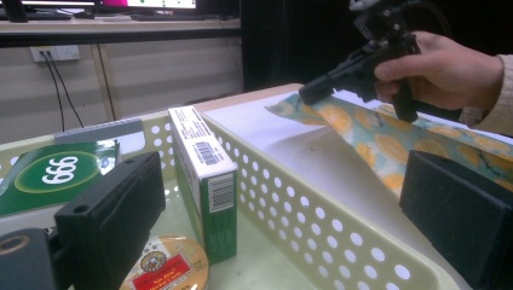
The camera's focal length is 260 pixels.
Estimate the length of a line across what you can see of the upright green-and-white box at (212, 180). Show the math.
Real size ≈ 15.9 cm
Endpoints: (190, 106), (235, 254)
Apparent size = sqrt((235 - 190)^2 + (254 - 106)^2) = 155 px
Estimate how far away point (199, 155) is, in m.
0.204
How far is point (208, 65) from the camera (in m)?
1.749
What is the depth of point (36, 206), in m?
0.168
